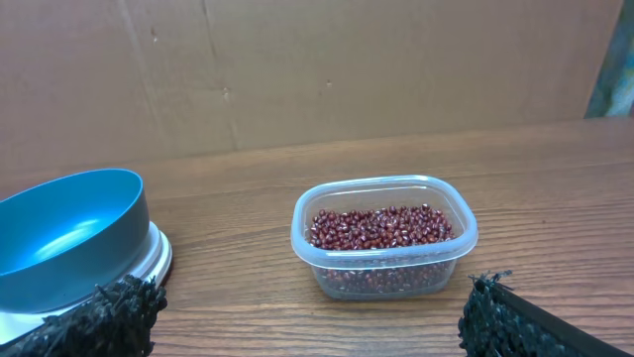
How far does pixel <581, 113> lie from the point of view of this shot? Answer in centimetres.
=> About 58.9 cm.
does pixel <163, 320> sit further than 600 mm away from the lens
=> No.
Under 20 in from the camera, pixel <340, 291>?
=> Yes.
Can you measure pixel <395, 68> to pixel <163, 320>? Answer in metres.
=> About 0.504 m.
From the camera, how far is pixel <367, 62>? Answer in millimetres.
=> About 558 mm.
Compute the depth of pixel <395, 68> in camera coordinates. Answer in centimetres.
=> About 56.1 cm.
